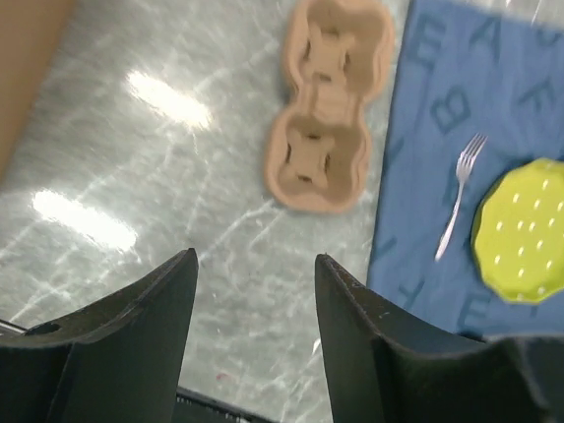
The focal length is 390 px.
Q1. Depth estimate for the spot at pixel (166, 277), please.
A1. Approximately 11.0 centimeters.

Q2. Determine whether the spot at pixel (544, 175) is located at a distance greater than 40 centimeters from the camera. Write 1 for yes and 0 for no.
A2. 1

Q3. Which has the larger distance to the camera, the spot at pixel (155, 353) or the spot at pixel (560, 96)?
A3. The spot at pixel (560, 96).

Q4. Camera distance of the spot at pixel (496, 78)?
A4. Approximately 48.9 centimeters.

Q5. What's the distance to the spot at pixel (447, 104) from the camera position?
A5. Approximately 47.6 centimeters.

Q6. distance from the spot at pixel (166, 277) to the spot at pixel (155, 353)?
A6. Approximately 2.1 centimeters.

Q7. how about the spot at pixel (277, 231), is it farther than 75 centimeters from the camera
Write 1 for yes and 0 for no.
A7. 0

